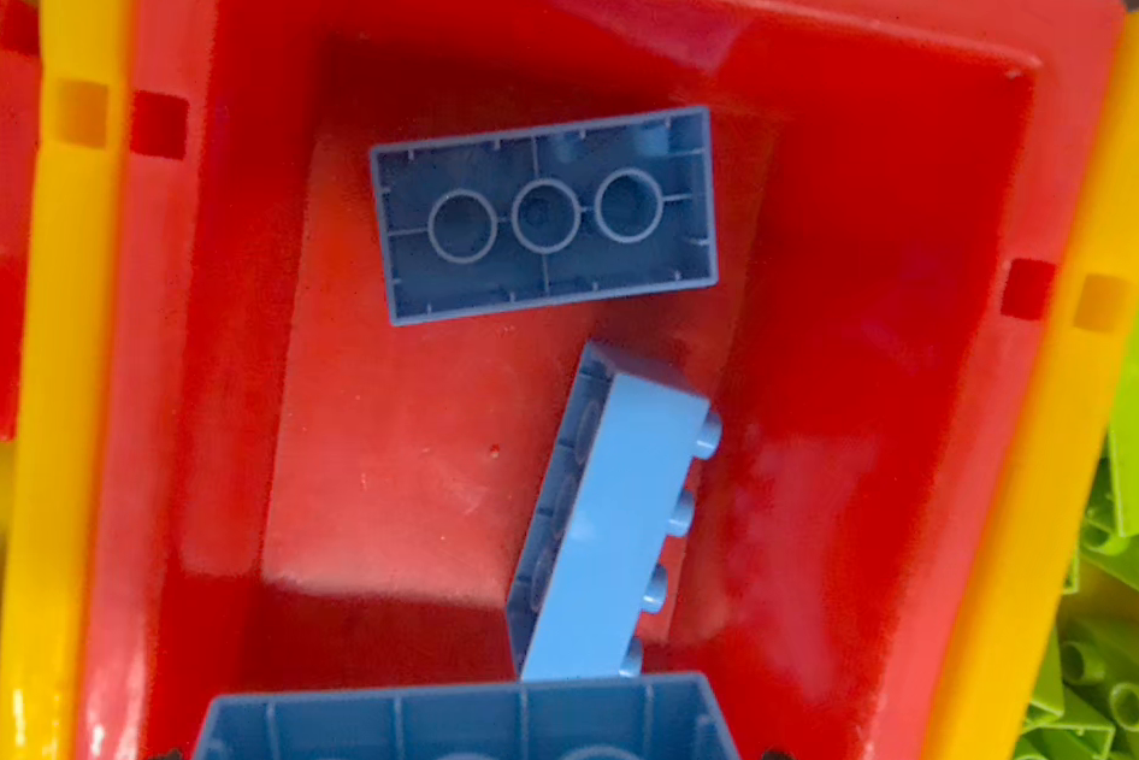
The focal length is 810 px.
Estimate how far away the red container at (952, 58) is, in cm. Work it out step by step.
Real size ≈ 11.8 cm
Edges: (115, 309), (1025, 385)
Apparent size = √((1025 − 115)² + (385 − 309)²) = 913 px
Depth = focal length × real size ÷ apparent size = 810 × 11.8 ÷ 913 = 10.5 cm
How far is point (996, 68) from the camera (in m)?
0.103
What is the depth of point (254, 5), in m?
0.108
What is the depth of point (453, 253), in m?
0.152
